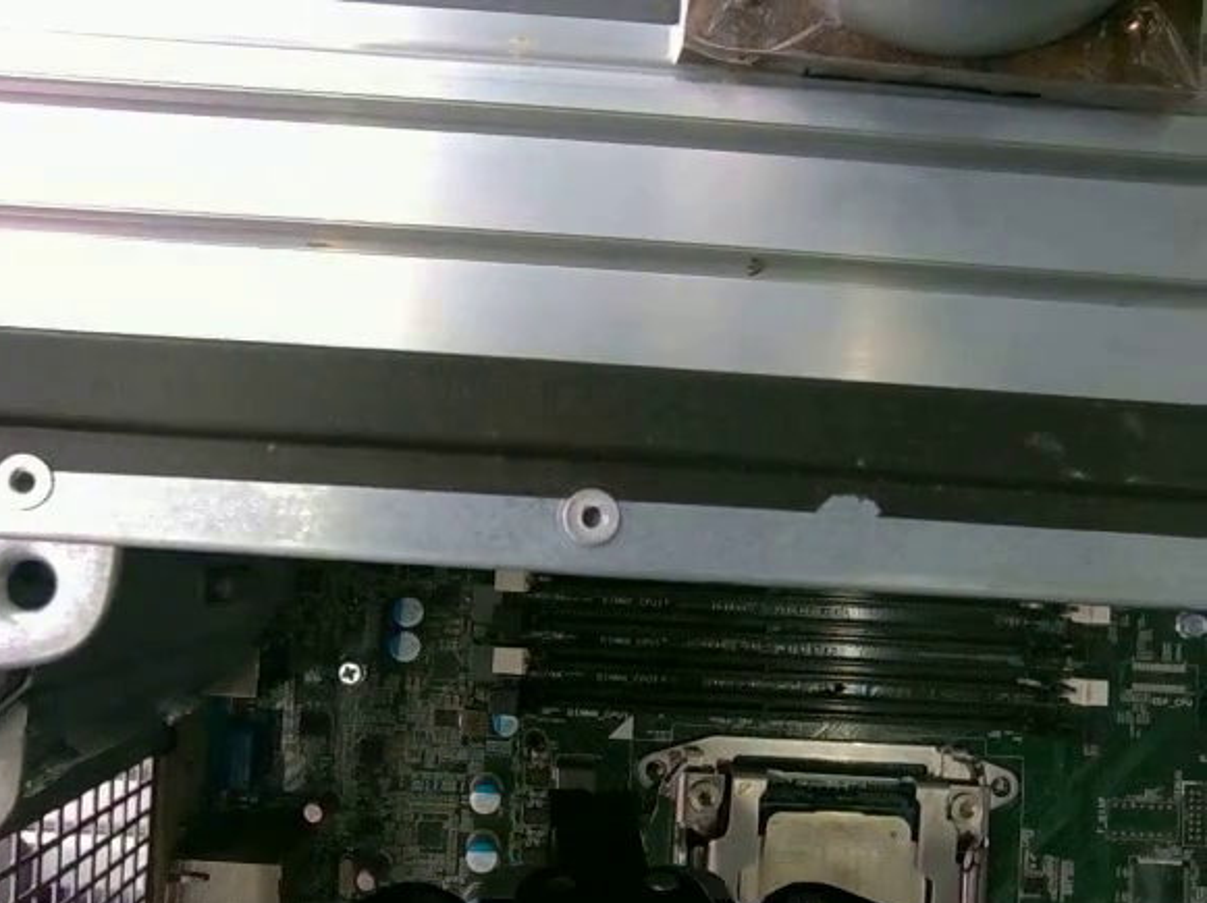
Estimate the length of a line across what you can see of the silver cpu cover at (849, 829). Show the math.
True span ≈ 8.3 cm
Edge pixels: (677, 808), (986, 846)
Span in the image = √((986 - 677)² + (846 - 808)²) = 311 px
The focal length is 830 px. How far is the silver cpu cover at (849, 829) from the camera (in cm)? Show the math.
Distance = focal length · true span / span in the image = 830 · 8.3 / 311 = 22.2 cm
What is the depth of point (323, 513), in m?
0.072
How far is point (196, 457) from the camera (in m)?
0.072
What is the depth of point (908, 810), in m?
0.215
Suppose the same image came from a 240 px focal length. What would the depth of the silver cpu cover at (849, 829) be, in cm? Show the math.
Distance = focal length · true span / span in the image = 240 · 8.3 / 311 = 6.4 cm
